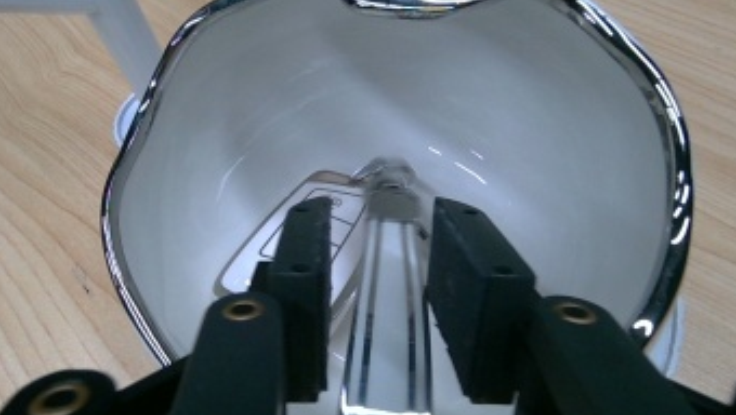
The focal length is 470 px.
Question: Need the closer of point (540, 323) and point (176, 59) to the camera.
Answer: point (540, 323)

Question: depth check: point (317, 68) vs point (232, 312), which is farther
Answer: point (317, 68)

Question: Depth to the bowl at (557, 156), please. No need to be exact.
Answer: 0.13 m

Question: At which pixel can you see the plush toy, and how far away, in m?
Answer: not in this picture

